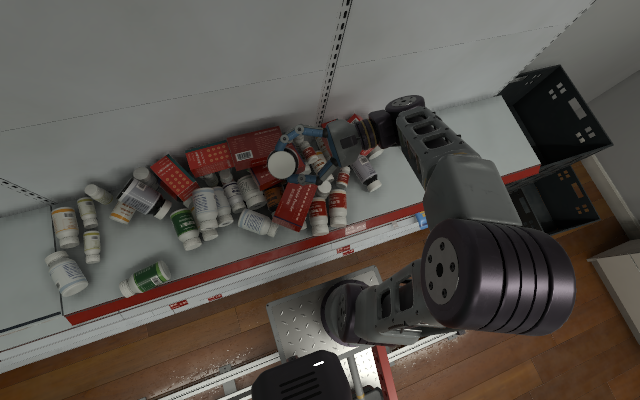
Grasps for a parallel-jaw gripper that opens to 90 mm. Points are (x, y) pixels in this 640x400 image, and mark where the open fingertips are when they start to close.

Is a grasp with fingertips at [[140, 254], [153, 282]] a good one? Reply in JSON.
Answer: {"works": false, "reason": "finger_hits_object"}

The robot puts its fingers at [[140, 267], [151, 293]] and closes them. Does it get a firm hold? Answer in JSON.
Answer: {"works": true}

